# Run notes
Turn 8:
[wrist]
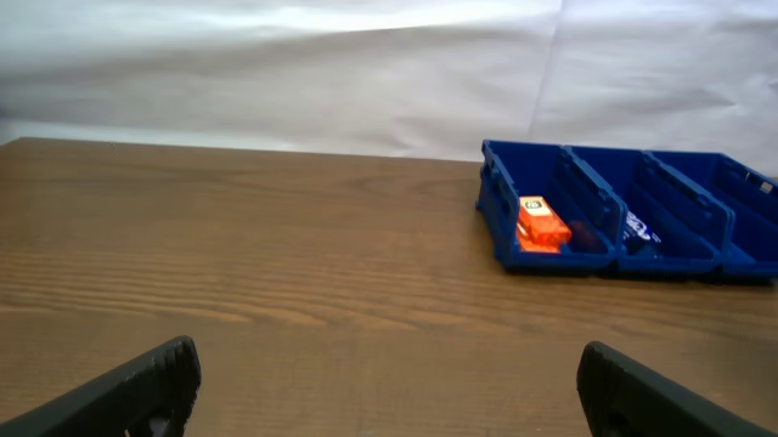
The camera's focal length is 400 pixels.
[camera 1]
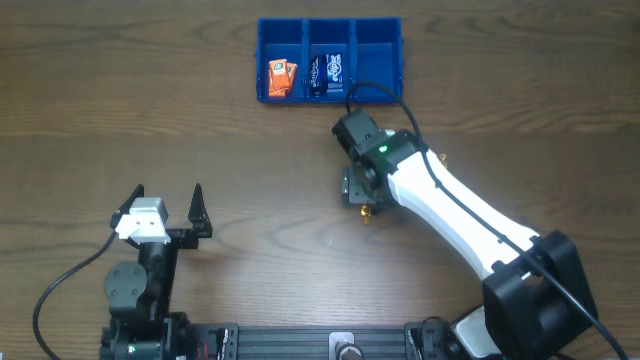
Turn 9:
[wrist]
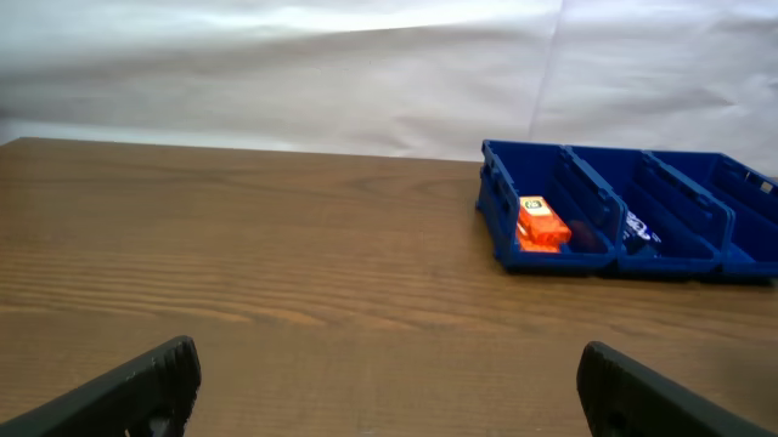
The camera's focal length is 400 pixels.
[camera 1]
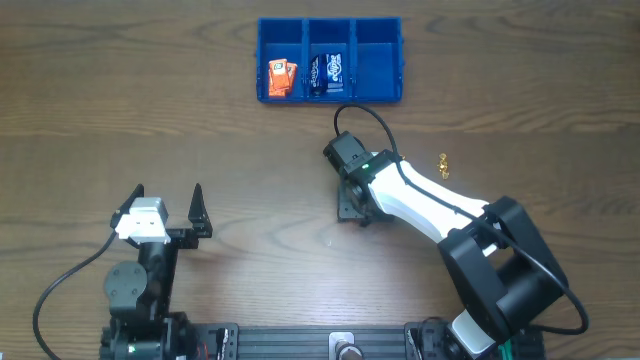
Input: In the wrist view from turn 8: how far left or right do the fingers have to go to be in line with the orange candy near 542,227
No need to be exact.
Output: The left-right offset of the orange candy near 542,227 with respect to the end effector is 141 mm to the right.
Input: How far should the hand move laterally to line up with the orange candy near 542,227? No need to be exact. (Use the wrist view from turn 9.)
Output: The arm's lateral step to align the jaws with the orange candy near 542,227 is 141 mm to the right.
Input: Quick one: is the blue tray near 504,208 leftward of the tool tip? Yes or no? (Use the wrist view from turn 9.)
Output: no
